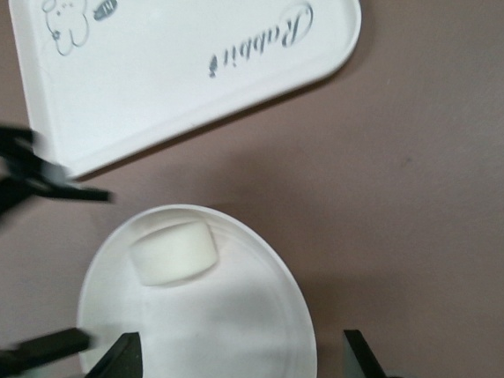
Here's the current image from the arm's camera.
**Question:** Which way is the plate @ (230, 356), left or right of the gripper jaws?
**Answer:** left

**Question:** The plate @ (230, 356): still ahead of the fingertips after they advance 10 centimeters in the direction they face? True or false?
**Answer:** false

